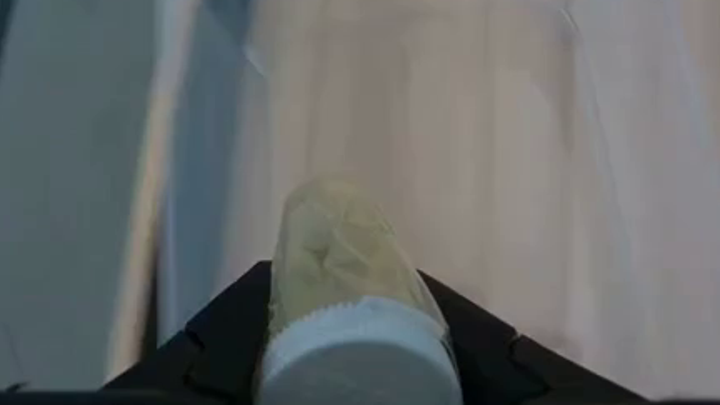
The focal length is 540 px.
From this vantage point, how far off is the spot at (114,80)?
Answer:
The distance between the lens and the spot at (114,80) is 23.4 centimeters.
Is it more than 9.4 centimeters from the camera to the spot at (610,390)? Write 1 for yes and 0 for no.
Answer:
0
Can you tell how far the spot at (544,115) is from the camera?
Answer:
The spot at (544,115) sits 20.3 centimeters from the camera.
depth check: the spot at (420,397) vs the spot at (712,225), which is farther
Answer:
Of the spot at (420,397) and the spot at (712,225), the more distant from the viewpoint is the spot at (712,225).
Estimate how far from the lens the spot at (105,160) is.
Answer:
The estimated depth of the spot at (105,160) from the camera is 22.6 centimeters.
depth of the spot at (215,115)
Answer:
The spot at (215,115) lies at roughly 22.1 centimeters from the camera.
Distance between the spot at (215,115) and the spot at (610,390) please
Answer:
As the crow flies, the spot at (215,115) to the spot at (610,390) is 18.9 centimeters.
